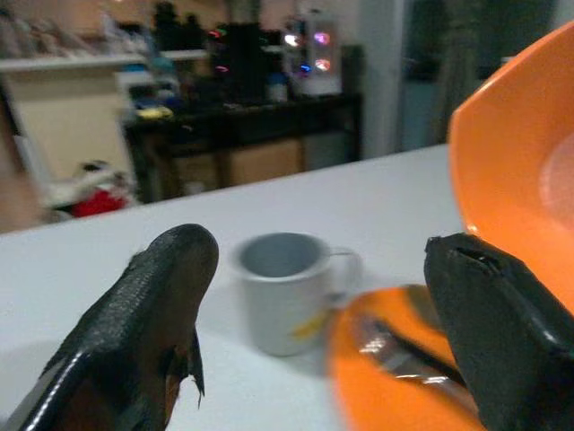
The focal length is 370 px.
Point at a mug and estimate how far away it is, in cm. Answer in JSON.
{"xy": [279, 286], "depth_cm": 28.2}
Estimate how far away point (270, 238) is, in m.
0.334
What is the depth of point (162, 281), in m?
0.069
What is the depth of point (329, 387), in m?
0.277
